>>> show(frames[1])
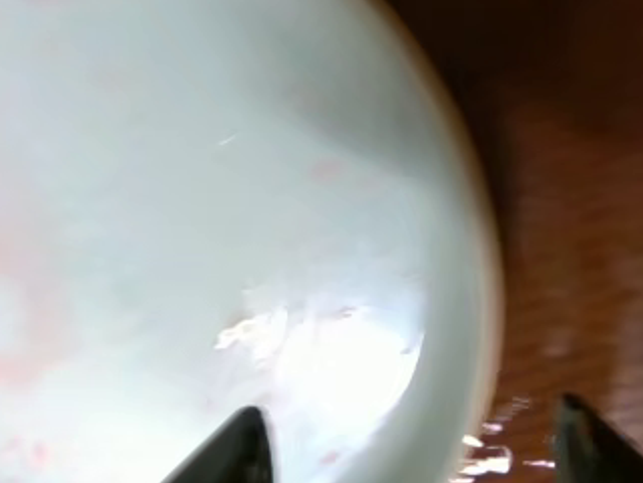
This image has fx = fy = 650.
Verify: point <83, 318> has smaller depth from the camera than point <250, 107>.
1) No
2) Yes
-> 1
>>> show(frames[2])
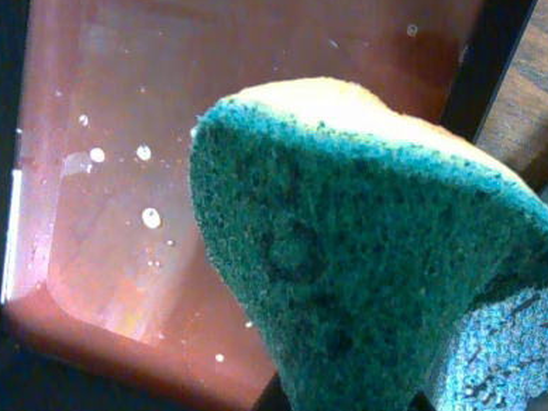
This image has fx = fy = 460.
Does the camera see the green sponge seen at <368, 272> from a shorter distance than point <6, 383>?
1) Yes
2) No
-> 1
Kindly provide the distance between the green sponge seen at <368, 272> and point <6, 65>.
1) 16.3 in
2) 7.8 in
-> 2
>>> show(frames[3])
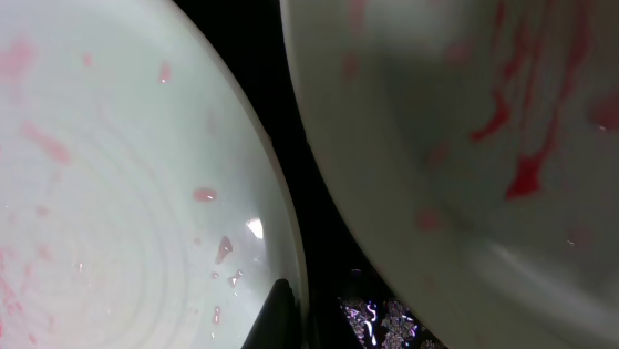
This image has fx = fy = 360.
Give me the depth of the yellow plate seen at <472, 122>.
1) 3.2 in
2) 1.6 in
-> 1
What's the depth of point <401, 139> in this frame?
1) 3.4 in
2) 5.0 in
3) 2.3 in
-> 1
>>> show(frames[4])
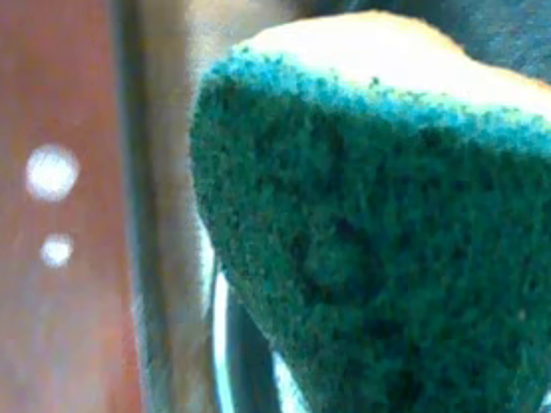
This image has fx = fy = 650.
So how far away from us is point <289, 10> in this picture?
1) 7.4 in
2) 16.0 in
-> 1
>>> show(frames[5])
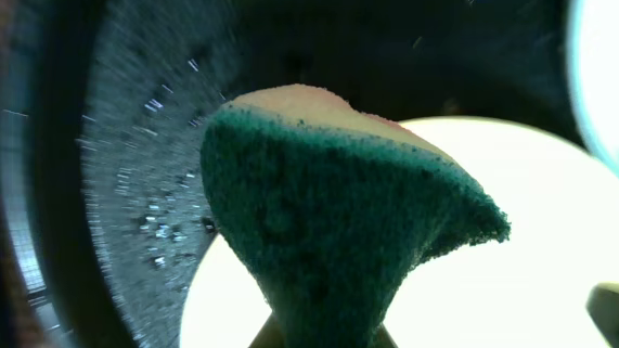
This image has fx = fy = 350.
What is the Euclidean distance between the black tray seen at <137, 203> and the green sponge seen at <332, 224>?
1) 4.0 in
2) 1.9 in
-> 1
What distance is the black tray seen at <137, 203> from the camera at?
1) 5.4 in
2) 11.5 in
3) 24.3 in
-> 1
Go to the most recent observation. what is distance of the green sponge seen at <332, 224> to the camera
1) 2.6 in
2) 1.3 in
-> 1
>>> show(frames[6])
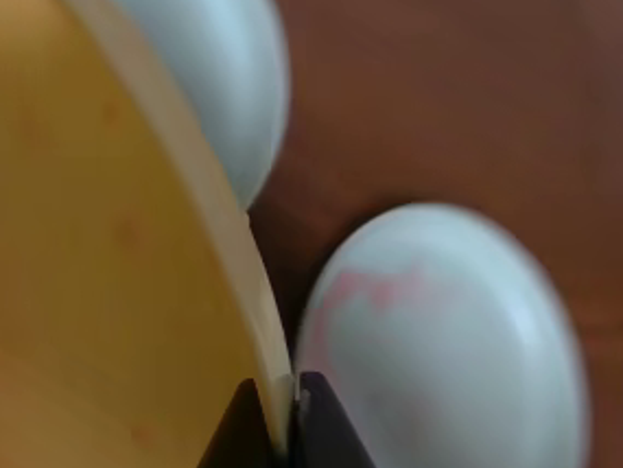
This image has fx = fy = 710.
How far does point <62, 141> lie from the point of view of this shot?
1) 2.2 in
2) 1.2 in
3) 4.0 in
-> 3
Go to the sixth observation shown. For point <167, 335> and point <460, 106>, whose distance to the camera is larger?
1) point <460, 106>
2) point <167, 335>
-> 1
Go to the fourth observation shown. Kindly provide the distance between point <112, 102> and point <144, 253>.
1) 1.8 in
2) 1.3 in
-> 1
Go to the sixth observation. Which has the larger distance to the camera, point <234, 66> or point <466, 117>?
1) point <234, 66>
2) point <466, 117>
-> 2
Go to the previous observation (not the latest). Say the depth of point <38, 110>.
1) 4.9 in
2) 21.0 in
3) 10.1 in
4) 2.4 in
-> 1
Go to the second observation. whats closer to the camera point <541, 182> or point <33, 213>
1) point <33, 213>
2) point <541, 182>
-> 2
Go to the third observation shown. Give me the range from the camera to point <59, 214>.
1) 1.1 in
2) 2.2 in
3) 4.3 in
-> 3
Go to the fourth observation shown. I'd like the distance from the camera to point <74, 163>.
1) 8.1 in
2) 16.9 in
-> 1
